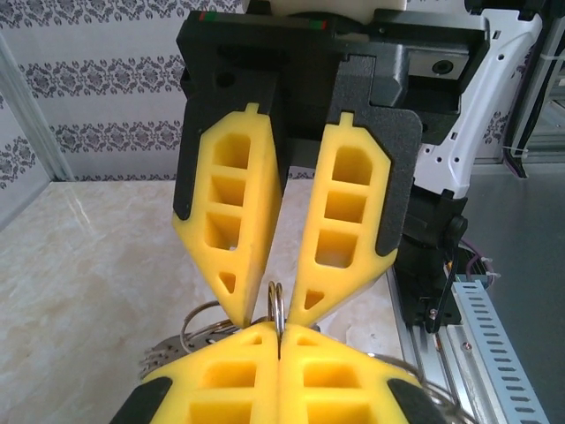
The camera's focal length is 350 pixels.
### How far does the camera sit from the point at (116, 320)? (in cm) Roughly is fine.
48

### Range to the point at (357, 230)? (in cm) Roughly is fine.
10

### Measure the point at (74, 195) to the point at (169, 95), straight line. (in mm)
298

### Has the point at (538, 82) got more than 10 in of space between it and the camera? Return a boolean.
True

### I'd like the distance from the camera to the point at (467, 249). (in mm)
526

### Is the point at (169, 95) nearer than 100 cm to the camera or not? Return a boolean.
True

